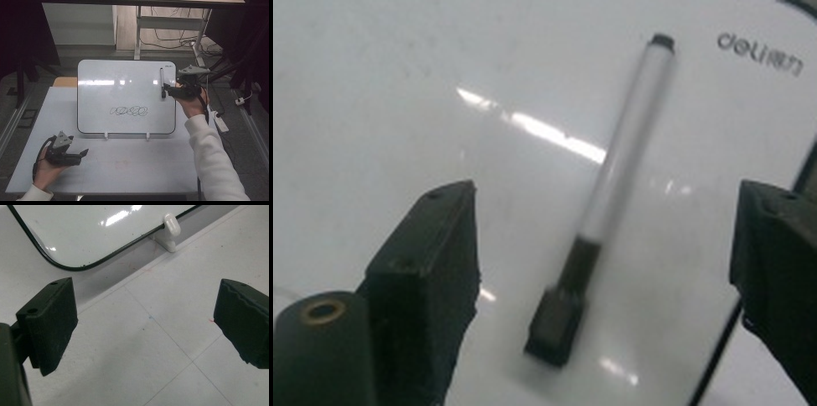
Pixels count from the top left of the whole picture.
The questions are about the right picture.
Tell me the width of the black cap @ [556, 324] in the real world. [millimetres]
Roughly 15 mm.

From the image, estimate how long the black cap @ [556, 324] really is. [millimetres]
Roughly 26 mm.

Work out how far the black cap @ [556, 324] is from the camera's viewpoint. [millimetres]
Roughly 171 mm.

